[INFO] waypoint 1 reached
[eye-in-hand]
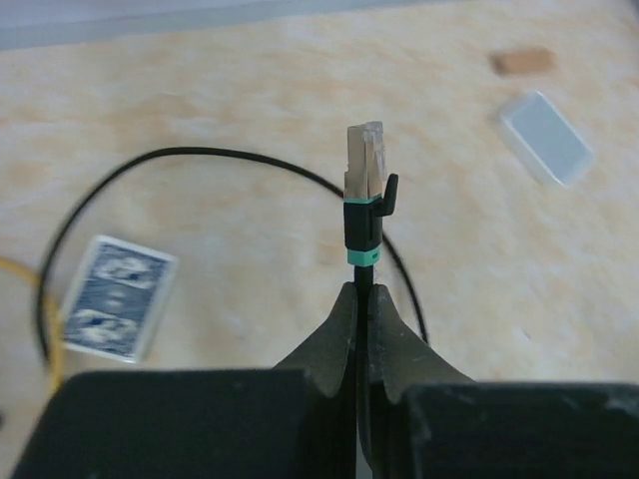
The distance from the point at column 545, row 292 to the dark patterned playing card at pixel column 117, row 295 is 41.0 cm.
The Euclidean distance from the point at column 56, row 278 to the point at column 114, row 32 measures 23.9 cm.
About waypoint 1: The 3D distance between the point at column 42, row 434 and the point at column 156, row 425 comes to 0.9 cm.
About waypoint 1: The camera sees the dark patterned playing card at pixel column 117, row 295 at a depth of 35.8 cm.
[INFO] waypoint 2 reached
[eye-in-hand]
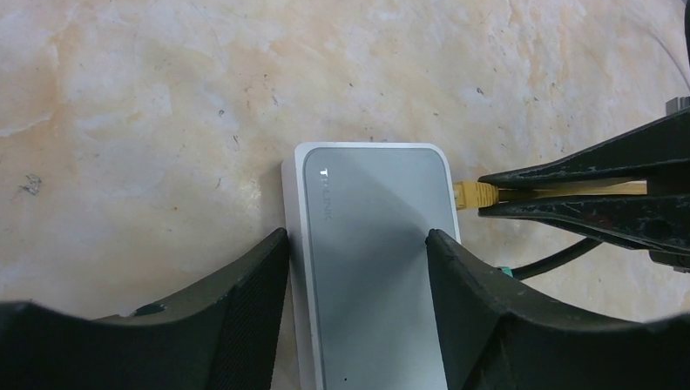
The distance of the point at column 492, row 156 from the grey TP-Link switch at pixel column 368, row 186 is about 11.5 cm.
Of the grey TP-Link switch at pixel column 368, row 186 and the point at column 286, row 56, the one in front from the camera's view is the grey TP-Link switch at pixel column 368, row 186.
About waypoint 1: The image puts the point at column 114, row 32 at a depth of 43.3 cm.
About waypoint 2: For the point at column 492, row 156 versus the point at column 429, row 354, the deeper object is the point at column 492, row 156.
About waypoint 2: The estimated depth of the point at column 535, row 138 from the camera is 24.9 cm.
